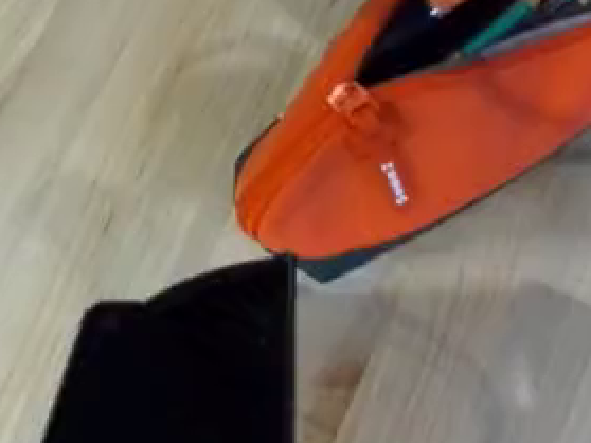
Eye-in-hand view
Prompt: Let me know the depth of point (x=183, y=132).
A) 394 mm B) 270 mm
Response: A)

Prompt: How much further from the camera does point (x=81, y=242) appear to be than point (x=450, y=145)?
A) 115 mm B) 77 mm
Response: B)

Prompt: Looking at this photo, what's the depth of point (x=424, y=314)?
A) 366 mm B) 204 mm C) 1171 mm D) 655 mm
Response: A)

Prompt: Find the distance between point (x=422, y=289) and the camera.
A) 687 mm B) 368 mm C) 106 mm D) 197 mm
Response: B)

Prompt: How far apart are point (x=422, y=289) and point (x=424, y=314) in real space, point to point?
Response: 12 mm

